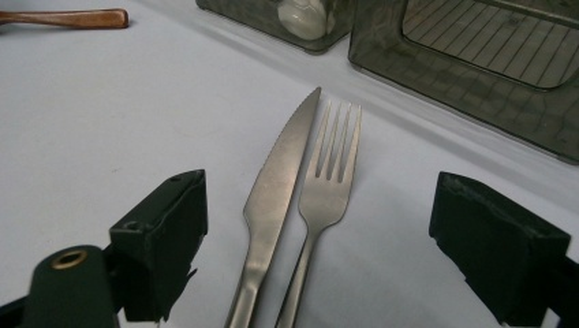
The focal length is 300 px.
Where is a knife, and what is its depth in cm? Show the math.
Pixel: (271, 196)
Endpoints: (248, 199), (286, 211)
Size in the image = √((286 − 248)² + (211 − 199)²) = 40 px
Physical size ≈ 2.0 cm
Depth = focal length × physical size / size in the image = 300 × 2.0 / 40 = 15.0 cm
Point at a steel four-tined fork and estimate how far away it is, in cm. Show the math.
Pixel: (324, 197)
Endpoints: (300, 213), (336, 222)
Size in the image = √((336 − 300)² + (222 − 213)²) = 37 px
Physical size ≈ 1.7 cm
Depth = focal length × physical size / size in the image = 300 × 1.7 / 37 = 13.8 cm
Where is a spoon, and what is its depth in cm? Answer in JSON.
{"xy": [109, 18], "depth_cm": 26.3}
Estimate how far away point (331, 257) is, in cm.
12.9
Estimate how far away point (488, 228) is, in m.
0.072
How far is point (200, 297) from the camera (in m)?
0.121
